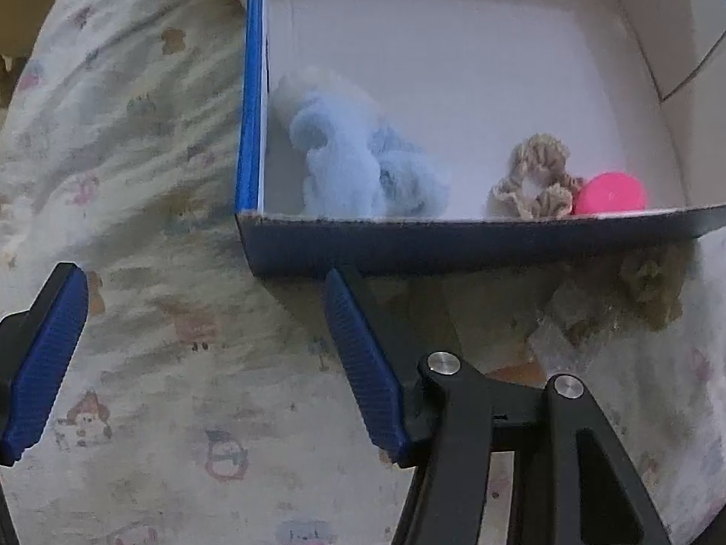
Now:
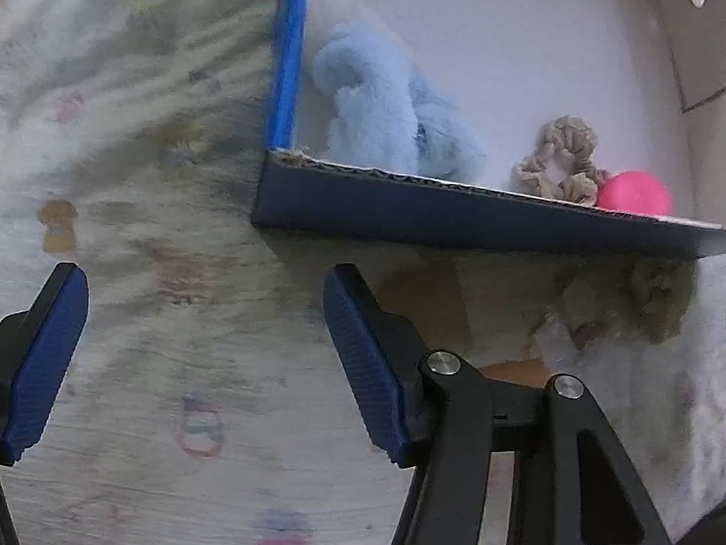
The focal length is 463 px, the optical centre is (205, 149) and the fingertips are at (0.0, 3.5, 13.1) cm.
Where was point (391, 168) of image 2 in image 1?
[359, 214]
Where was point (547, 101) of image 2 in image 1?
[516, 122]
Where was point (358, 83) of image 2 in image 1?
[323, 143]
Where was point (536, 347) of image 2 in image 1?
[531, 351]
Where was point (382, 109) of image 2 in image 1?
[346, 163]
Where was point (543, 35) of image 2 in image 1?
[507, 61]
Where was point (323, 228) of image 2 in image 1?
[312, 272]
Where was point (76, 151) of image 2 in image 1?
[95, 227]
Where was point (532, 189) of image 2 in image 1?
[509, 208]
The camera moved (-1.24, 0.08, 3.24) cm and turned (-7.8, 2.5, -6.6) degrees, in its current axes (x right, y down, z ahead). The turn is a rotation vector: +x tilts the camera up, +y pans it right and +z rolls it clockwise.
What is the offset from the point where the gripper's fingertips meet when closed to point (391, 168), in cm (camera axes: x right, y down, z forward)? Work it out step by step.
In image 1: (359, 214)
Lens distortion: small
Without the rotation = (359, 214) rotated by (7.8, -2.5, 6.6) degrees = (331, 166)
Parallax in x = 331 - 391 = -60 px
Pixels from centre = 331 - 205 = 126 px
Depth = (focal length * move right - pixels from centre * move ahead) / parallax = (463 * (-1.24) - 126 * 3.24) / (-60) = (-574.12 - 408.24) / (-60) = -982.36 / (-60) = 16.4 cm
Right of the camera: about 7.0 cm
Down from the camera: about 0.7 cm
Offset = (right, down, depth) - fingertips = (7.0, 0.7, 16.4) - (0.0, 3.5, 13.1) = (7.0, -2.8, 3.3) cm
If I closed now, would that point be between the fingertips? no
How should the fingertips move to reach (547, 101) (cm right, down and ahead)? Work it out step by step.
In image 1: (516, 122)
Lens distortion: too large to triangulate
Depth by eye: about 21.8 cm
Right of the camera: about 20.2 cm
Down from the camera: about -2.8 cm
Offset = (right, down, depth) - fingertips = (20.2, -2.8, 21.8) - (0.0, 3.5, 13.1) = (20.2, -6.3, 8.7) cm
If I closed now, would that point be between the fingertips? no
